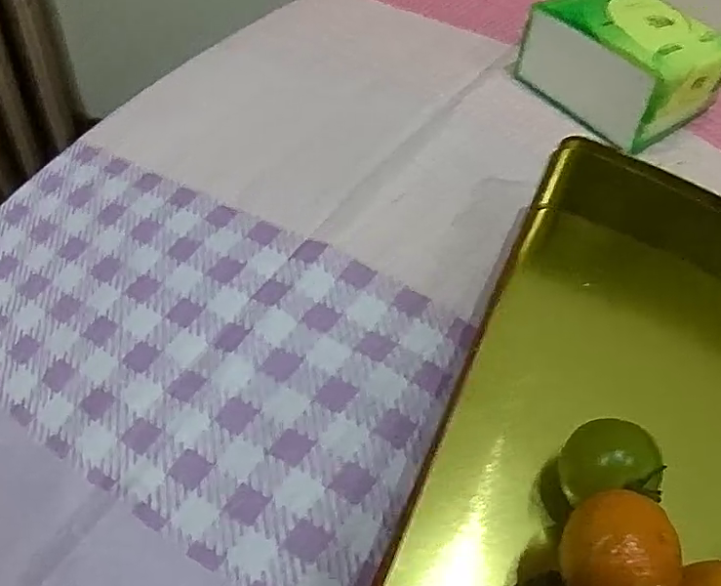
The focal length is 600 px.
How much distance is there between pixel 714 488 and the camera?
20.6 centimetres

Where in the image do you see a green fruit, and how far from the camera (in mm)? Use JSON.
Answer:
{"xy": [608, 456], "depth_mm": 181}

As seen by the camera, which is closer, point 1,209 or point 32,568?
point 32,568

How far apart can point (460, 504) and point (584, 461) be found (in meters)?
0.046

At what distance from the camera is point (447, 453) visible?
0.691 ft

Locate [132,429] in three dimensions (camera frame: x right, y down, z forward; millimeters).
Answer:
(-88, 48, 214)

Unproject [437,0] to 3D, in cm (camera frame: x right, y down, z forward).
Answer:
(5.8, -24.6, 45.7)

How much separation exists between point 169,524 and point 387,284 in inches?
5.22

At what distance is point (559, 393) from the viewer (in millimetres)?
229

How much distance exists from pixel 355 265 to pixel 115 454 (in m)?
0.128

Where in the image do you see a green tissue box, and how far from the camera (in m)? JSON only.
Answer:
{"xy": [627, 53], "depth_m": 0.305}

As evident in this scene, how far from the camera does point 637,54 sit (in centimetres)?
30.3

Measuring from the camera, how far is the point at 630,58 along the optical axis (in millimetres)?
305

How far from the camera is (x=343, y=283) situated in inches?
10.18

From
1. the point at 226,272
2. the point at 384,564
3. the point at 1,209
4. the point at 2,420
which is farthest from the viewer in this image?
the point at 1,209

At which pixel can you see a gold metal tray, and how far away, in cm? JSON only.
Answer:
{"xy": [671, 335], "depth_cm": 25.2}

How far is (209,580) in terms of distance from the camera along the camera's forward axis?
17.9 centimetres

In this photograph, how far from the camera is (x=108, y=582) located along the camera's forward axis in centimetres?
17.6

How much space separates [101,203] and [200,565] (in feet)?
0.631

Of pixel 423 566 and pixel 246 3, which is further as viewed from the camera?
pixel 246 3
